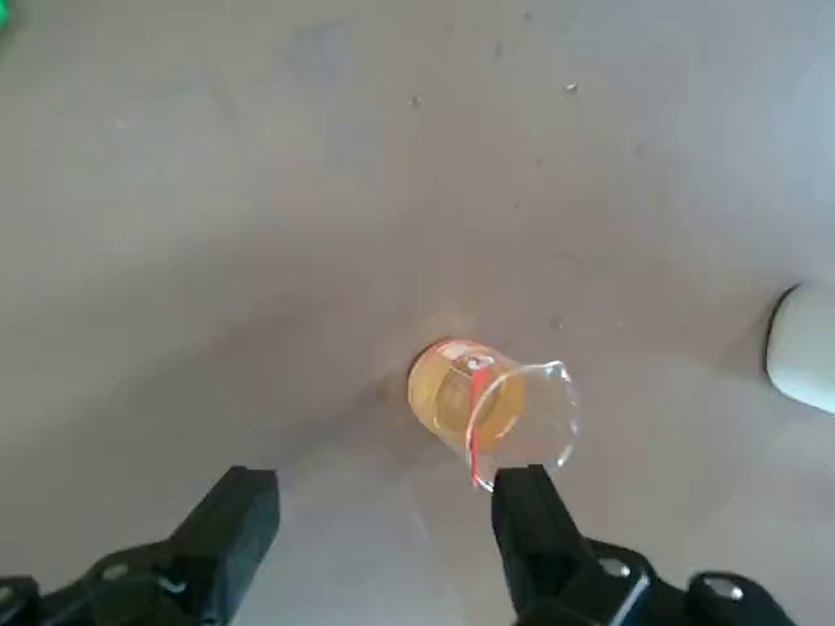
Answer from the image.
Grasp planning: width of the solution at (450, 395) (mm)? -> I'd put it at 77 mm.
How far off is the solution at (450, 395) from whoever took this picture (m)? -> It's 0.304 m away.
